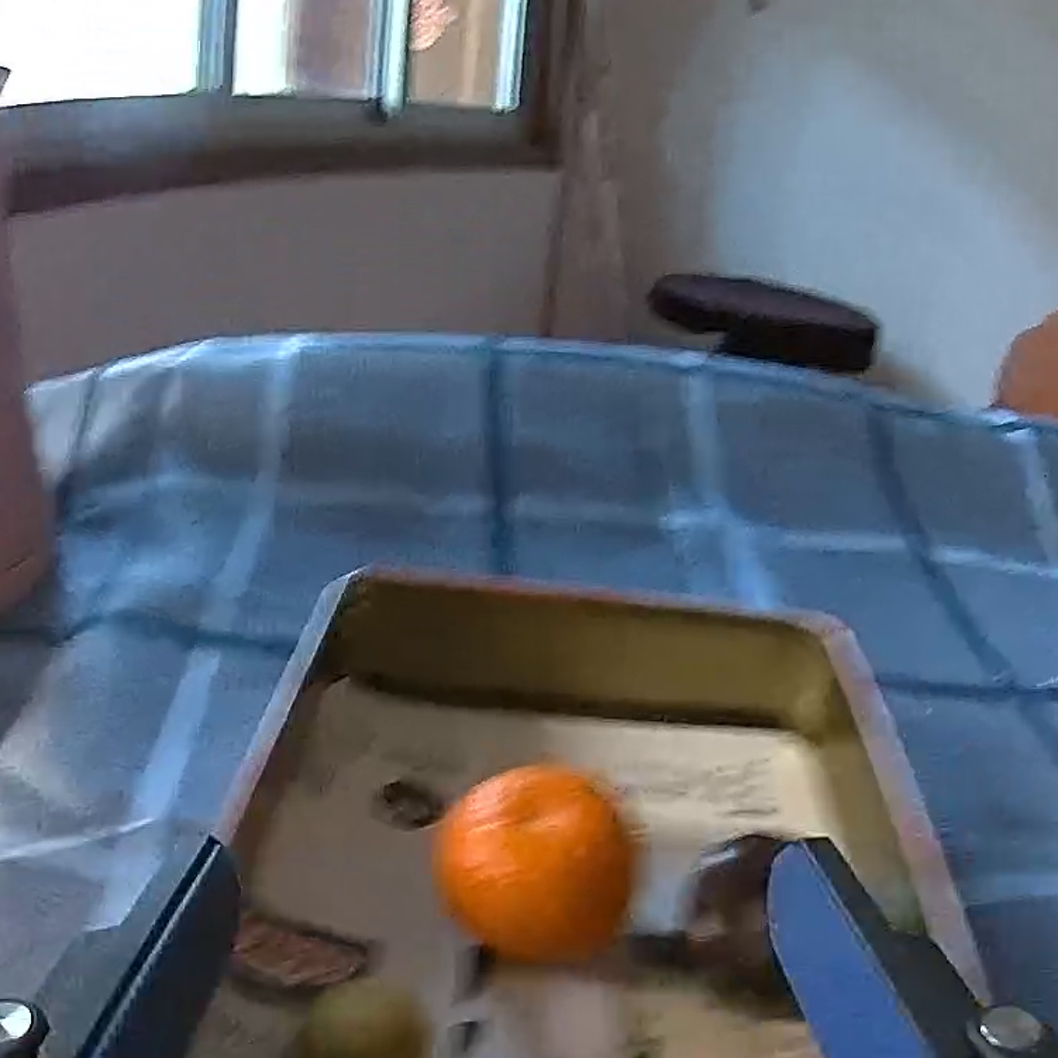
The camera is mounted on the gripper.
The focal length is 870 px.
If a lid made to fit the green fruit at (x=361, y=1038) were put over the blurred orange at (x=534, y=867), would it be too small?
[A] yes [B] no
A
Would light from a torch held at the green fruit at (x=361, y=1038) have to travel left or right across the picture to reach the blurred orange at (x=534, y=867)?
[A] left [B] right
B
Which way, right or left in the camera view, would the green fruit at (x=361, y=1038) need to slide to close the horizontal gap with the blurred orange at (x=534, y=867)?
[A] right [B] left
A
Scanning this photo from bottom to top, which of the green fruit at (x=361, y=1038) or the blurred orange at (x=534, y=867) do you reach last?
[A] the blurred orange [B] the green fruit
A
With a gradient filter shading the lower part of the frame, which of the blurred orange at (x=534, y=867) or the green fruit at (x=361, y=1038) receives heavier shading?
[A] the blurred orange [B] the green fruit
B
